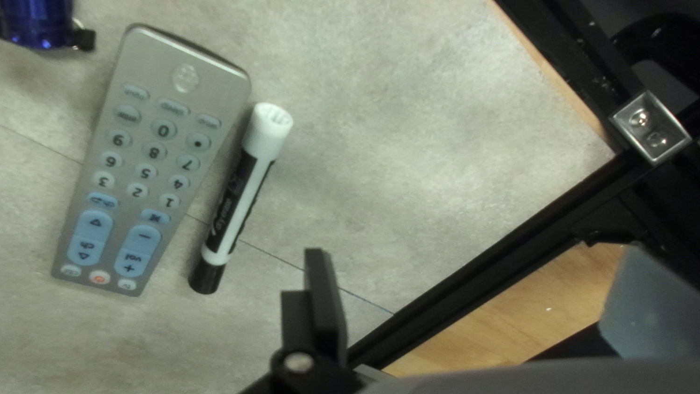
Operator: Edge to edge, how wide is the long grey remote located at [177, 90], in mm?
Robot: ~47 mm.
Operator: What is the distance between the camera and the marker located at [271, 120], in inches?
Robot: ~8.5 in.
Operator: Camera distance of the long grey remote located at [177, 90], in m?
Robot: ~0.189 m.
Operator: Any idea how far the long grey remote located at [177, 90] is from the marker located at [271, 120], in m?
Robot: ~0.044 m.
